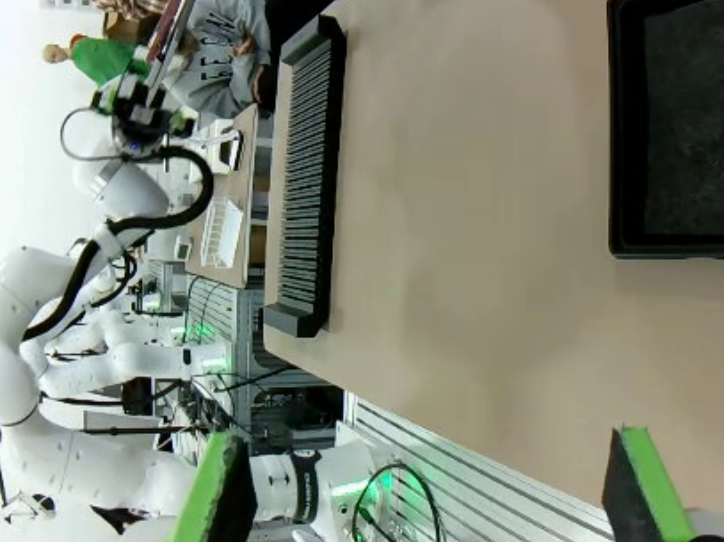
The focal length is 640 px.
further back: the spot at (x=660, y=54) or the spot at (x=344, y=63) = The spot at (x=344, y=63)
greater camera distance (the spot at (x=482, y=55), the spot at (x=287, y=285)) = The spot at (x=287, y=285)
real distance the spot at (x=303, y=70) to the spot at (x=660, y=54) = 28.8 inches
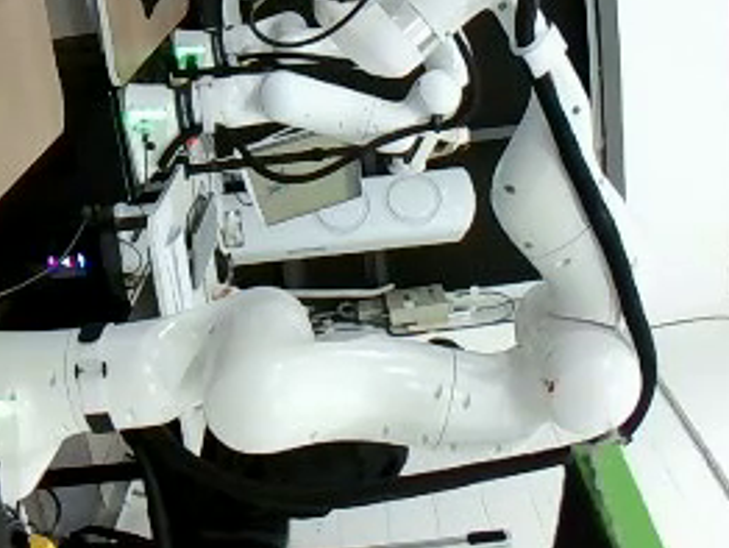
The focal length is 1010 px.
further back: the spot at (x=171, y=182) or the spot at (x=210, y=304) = The spot at (x=171, y=182)
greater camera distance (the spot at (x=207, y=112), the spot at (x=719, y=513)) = The spot at (x=719, y=513)
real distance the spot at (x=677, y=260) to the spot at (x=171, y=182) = 137.4 inches
